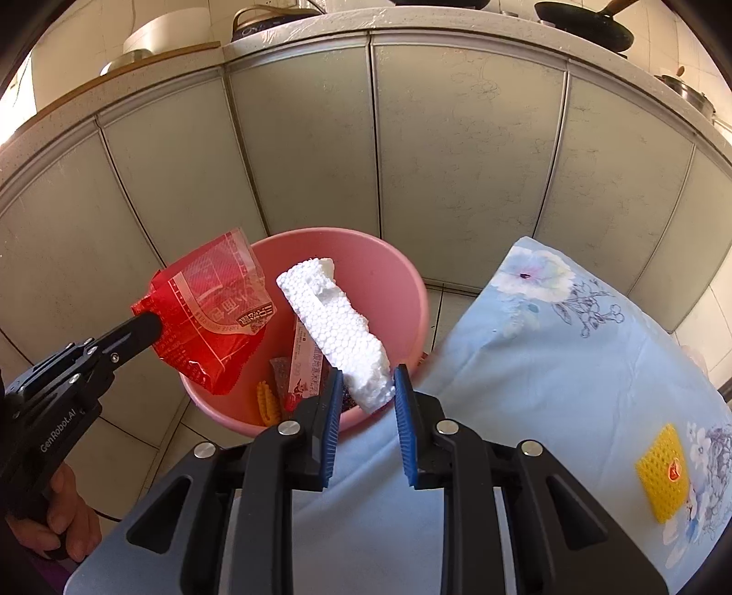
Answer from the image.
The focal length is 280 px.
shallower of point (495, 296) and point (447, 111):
point (495, 296)
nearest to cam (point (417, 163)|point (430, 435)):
point (430, 435)
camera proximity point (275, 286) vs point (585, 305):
point (585, 305)
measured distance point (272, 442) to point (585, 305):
26.3 centimetres
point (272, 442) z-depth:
7.1 centimetres
